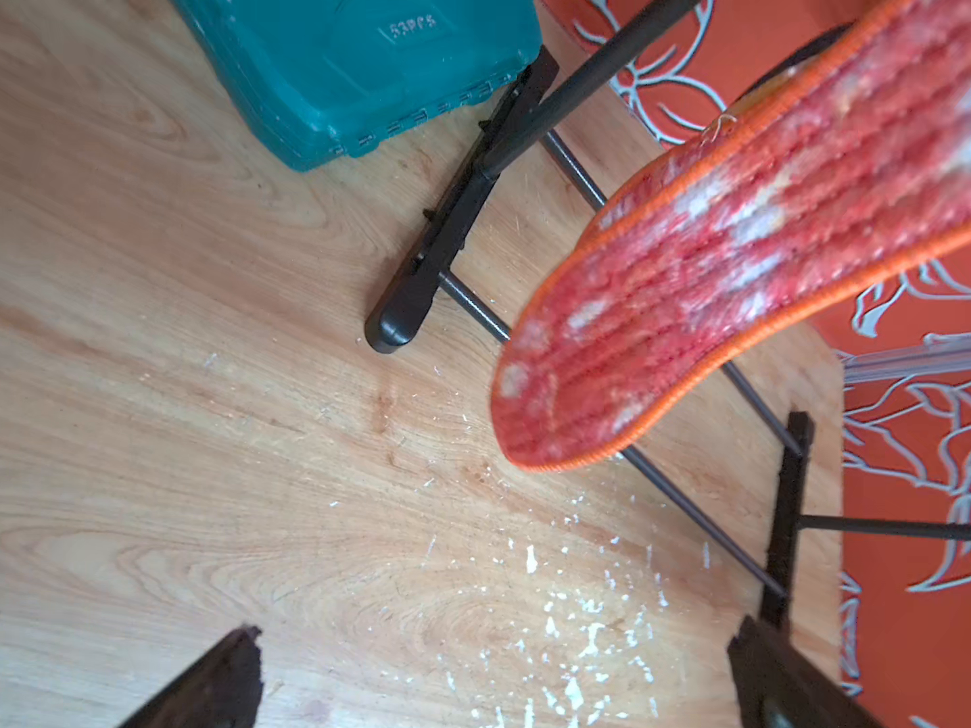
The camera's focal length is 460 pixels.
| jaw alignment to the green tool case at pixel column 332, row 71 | Left 8.3 centimetres / up 12.3 centimetres. |
